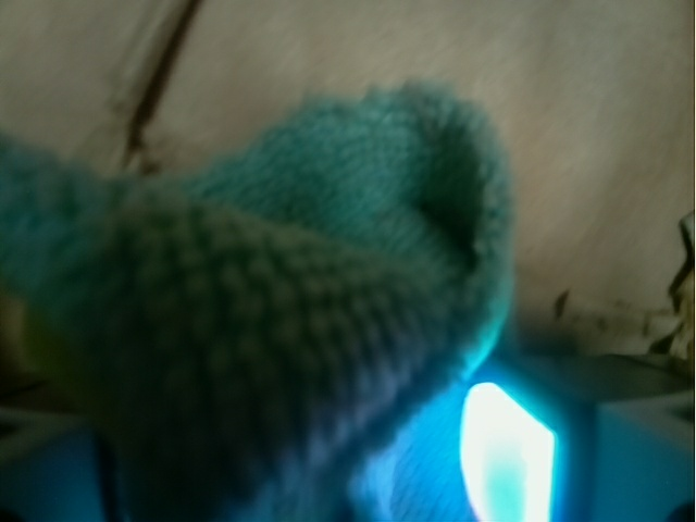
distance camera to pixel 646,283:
0.061 meters
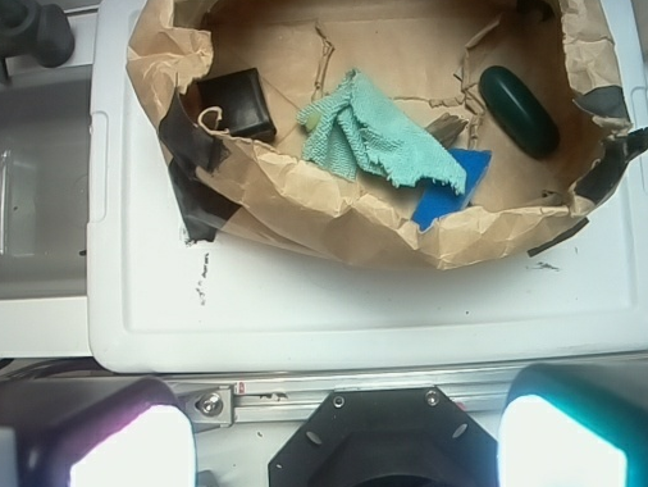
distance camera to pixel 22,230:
0.301 meters
